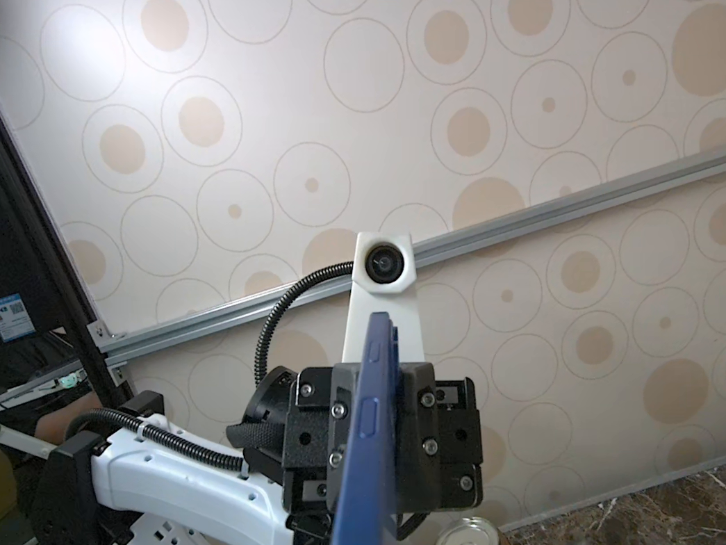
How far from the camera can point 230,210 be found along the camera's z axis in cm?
67.7

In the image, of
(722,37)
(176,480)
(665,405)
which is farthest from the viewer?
(665,405)

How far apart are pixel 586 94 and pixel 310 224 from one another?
0.411 metres

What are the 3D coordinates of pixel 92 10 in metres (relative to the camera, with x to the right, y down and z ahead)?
(-0.328, -0.300, 0.649)

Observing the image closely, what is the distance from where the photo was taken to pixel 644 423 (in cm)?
68.4

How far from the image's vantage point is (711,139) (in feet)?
1.996

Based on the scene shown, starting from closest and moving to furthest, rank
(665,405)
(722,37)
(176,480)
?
(176,480) → (722,37) → (665,405)

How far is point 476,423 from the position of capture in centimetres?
23.1

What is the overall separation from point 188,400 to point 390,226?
39.1 centimetres

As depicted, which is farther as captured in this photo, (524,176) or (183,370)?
(183,370)

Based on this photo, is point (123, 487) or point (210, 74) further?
point (210, 74)

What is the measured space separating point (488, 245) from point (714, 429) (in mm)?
484

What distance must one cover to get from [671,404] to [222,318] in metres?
0.699

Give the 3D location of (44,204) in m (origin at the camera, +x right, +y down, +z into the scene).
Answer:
(-0.421, -0.081, 0.693)

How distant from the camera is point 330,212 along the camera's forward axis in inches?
26.26

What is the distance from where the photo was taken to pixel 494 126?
63.1cm

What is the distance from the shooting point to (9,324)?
85.5 cm

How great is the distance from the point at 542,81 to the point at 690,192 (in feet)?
0.860

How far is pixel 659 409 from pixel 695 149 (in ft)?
1.225

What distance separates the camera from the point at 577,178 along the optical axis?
0.632m

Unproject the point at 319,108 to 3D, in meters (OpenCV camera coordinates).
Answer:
(-0.051, -0.200, 0.646)

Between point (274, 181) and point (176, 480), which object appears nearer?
point (176, 480)

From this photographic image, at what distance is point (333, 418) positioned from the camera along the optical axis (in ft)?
0.736
